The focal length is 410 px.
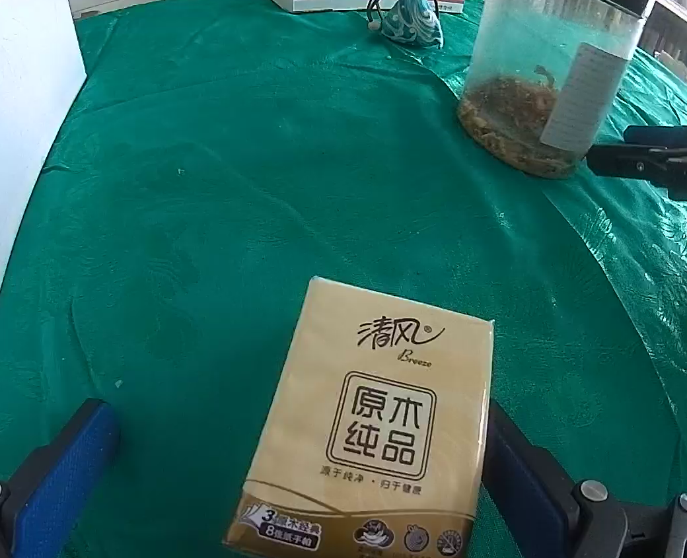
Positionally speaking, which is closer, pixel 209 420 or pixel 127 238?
pixel 209 420

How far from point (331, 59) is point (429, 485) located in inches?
10.54

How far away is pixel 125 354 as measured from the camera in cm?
11.6

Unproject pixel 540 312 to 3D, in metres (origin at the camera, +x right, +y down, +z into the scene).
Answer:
(0.077, 0.012, 0.144)

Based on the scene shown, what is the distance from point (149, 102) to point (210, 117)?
4.8cm

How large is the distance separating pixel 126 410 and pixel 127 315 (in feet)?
0.114

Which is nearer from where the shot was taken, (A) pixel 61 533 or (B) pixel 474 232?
(A) pixel 61 533

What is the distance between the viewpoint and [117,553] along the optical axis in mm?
79

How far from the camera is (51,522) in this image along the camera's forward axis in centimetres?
5.7

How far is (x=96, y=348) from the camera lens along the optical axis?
11.6 centimetres

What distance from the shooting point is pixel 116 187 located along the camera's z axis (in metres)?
0.162

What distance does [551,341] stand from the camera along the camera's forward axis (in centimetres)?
13.8

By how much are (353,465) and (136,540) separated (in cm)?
6.5

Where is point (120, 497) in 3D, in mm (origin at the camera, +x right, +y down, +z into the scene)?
(-60, 62, 90)

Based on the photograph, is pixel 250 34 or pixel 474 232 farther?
pixel 250 34

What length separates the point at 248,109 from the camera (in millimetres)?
207

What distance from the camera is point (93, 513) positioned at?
0.278 ft

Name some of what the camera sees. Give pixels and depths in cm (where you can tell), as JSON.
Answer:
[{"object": "small teal pyramid pouch", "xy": [412, 18], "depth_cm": 27.1}, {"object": "green tablecloth", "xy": [257, 176], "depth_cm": 17.2}, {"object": "clear jar", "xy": [547, 51]}, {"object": "tan tissue pack", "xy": [366, 434], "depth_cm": 8.7}]
